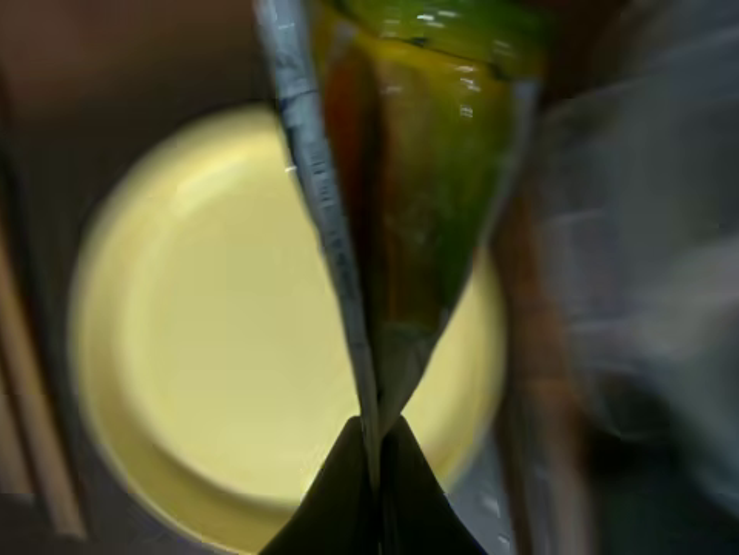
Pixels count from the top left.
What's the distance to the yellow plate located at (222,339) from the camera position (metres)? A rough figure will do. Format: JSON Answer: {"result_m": 0.23}
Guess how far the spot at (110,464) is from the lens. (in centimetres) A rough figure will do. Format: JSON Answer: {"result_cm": 24}
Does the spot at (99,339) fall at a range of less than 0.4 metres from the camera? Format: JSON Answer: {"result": true}
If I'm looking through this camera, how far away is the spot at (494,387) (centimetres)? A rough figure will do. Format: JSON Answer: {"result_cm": 21}
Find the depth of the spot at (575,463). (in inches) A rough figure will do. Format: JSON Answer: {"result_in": 8}
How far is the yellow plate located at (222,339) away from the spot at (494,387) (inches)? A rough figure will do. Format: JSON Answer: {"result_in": 5}
